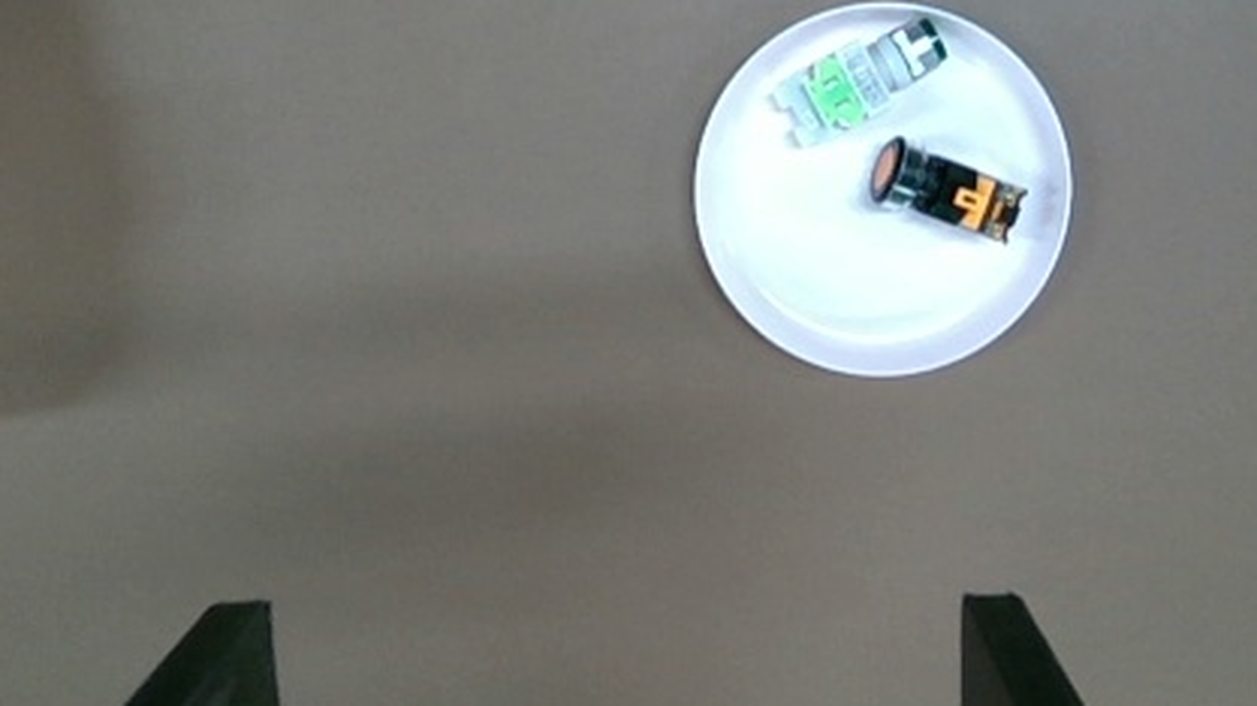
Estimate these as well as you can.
[request] Please work out how wide the white plate is. Answer in cm.
[reply] 18.4 centimetres
[request] For this image, determine the depth of the white plate. Answer in cm.
[reply] 59.3 centimetres
